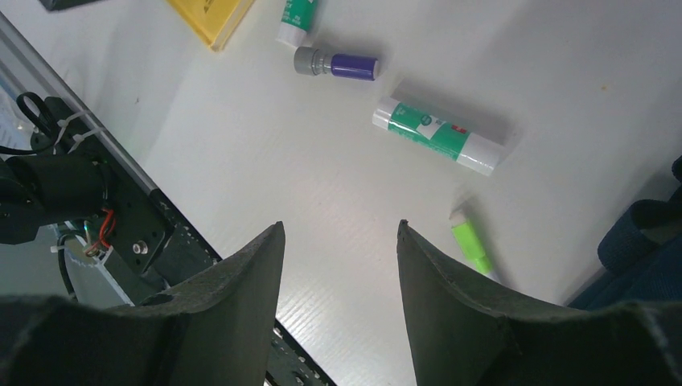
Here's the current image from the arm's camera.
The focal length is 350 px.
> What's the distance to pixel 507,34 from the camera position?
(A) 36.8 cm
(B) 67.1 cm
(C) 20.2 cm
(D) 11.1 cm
(C)
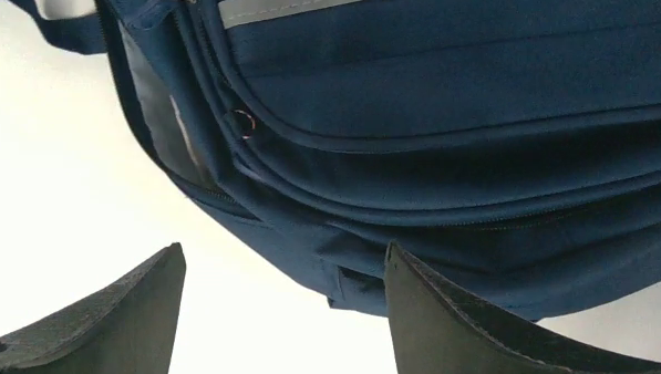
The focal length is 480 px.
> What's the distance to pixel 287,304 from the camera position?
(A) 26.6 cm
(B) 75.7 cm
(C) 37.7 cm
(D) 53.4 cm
(A)
